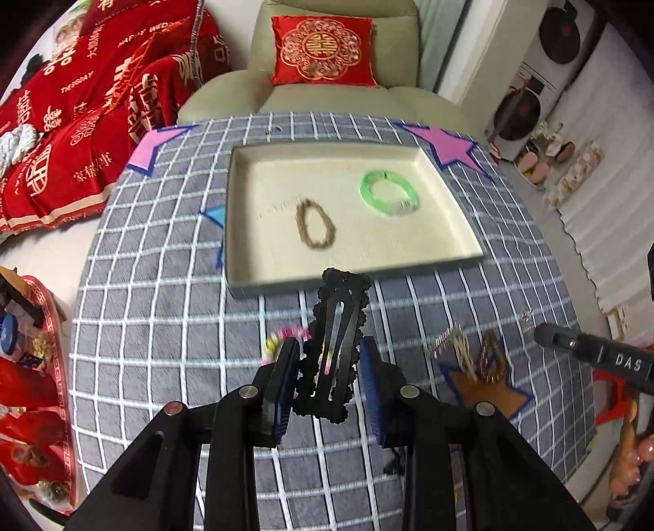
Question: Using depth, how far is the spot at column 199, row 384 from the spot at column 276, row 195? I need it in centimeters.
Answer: 23 cm

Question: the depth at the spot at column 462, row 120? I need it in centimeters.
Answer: 65 cm

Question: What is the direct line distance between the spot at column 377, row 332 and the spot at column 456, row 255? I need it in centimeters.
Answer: 16 cm

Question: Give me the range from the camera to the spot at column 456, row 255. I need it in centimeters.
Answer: 30 cm

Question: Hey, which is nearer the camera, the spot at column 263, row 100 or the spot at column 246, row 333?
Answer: The spot at column 246, row 333

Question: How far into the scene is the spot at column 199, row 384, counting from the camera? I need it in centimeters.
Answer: 19 cm

